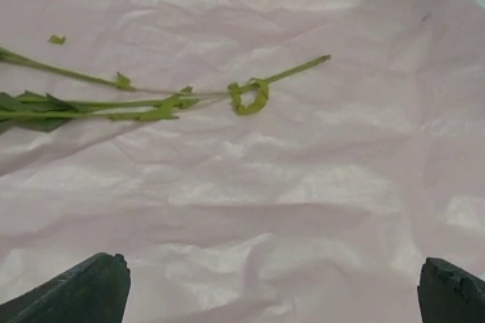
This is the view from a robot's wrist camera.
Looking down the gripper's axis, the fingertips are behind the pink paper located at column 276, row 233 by 15 centimeters.
